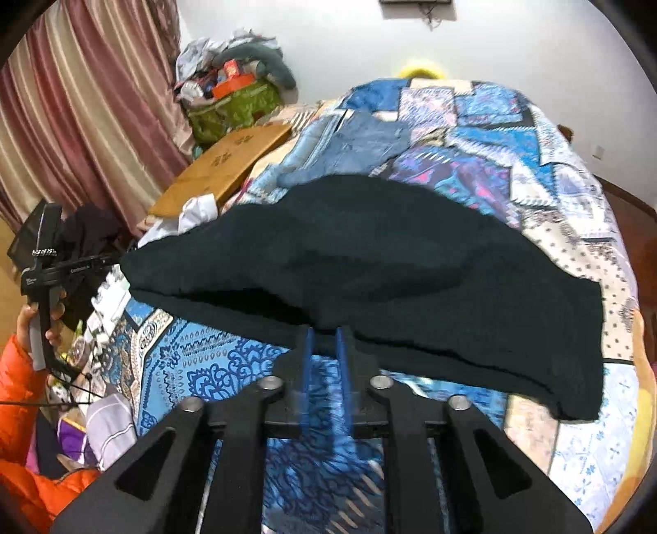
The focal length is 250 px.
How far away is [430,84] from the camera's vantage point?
1.866 ft

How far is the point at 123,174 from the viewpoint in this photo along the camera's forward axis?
1104 mm

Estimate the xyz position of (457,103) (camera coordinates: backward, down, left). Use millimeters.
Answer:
(-514, -468, -377)

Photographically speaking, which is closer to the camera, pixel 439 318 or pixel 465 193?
pixel 439 318

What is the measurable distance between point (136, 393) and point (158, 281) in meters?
0.11

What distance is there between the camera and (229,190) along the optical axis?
61.3 centimetres

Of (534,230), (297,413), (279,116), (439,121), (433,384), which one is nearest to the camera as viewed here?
(297,413)

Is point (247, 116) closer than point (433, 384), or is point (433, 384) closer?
point (433, 384)

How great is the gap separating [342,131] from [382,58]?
1.05 m

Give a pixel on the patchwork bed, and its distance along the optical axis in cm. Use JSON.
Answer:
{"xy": [513, 136], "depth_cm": 40.1}

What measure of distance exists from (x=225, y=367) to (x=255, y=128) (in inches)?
37.67

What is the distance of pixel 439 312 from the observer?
146 mm

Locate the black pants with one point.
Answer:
(370, 279)

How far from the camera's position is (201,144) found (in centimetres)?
157.2

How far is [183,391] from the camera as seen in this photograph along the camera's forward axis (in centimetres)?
14.1

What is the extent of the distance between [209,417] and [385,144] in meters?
0.58

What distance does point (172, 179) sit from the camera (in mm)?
1412

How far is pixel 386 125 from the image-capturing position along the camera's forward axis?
547mm

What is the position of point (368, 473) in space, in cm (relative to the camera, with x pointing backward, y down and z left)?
(-9.9, 10.3, -2.4)
